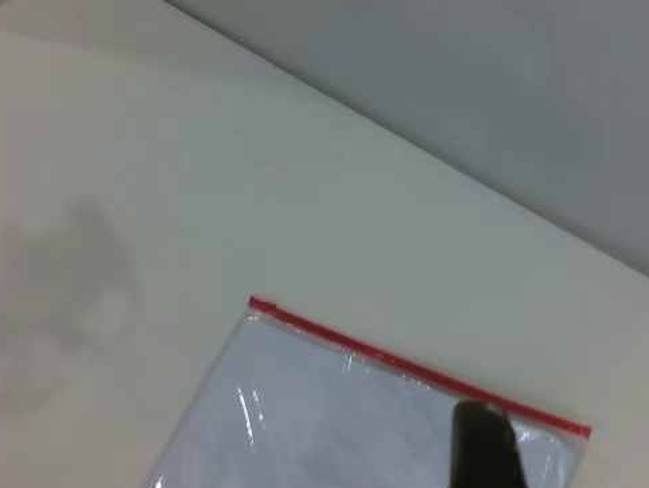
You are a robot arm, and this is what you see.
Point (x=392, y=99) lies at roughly 80 centimeters from the camera.
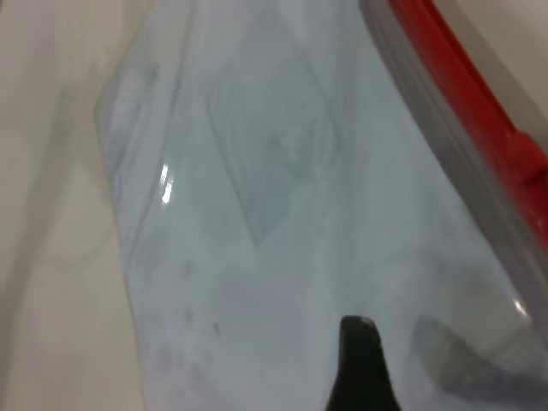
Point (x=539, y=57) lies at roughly 14 centimeters from the camera.
